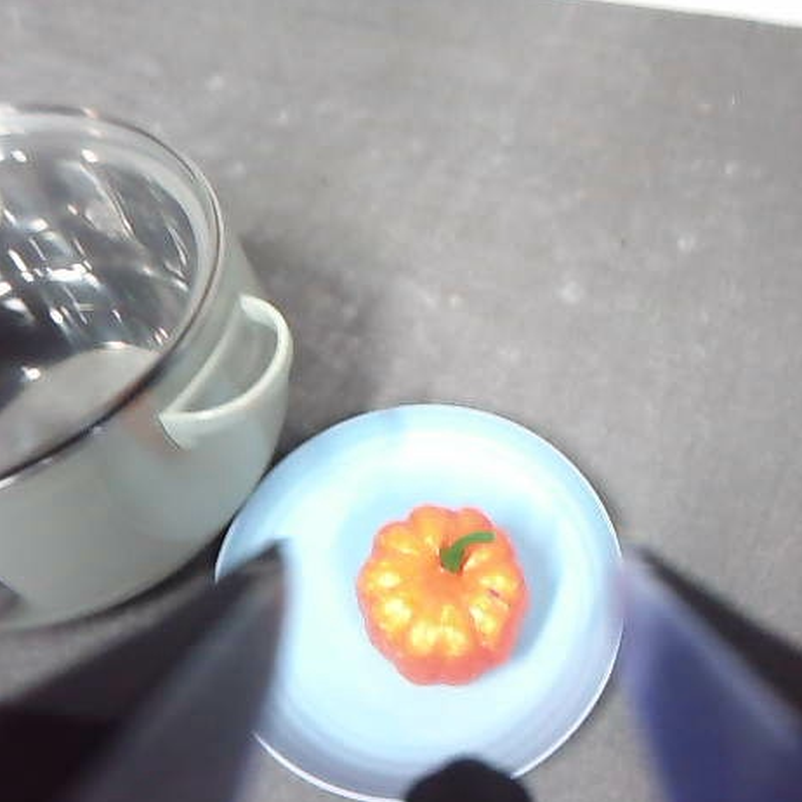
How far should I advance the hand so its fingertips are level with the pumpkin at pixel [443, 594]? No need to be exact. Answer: ~7 in
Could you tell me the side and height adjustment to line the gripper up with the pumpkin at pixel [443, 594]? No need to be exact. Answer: 0 in to the left; 5 in down
